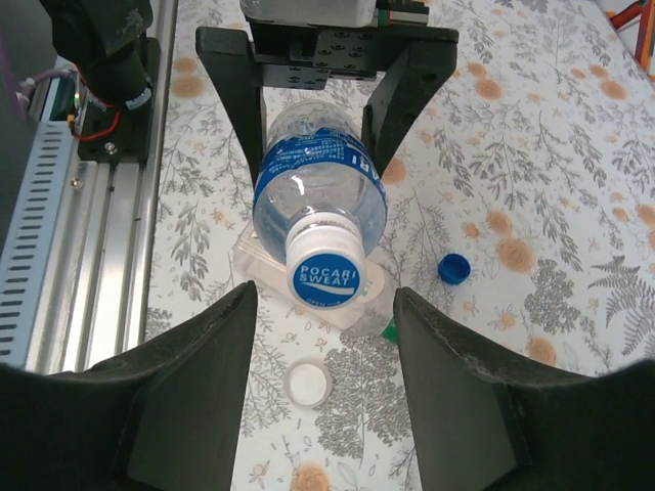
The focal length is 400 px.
When shrinking the frame from the right edge only, which survives the crop longest, the blue-topped cap at pixel (453, 270) or the bottle at pixel (319, 209)?
Answer: the bottle
Would the bottle at pixel (319, 209) need a longer hook than the blue-topped cap at pixel (453, 270) to pull it in to the camera?
Answer: no
Should someone push the blue-topped cap at pixel (453, 270) leftward, as the camera sees it, to bring it within the gripper's reach?
Answer: yes
